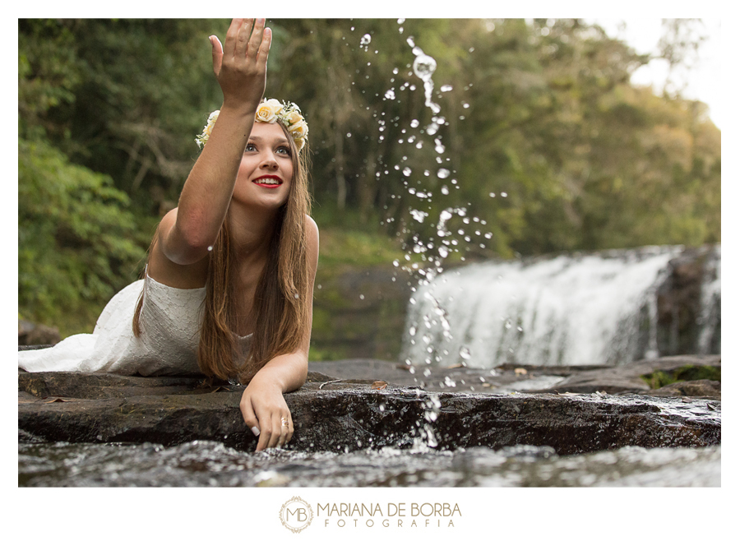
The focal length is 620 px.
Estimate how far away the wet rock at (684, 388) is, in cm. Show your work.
Edges: (648, 392), (720, 395)
Real size ~ 35.6 cm
Size in the image = sqrt((720 - 648)**2 + (395 - 392)**2) = 72 px
Distance from the camera = focal length * real size / size in the image = 620 * 35.6 / 72 = 306.6 cm
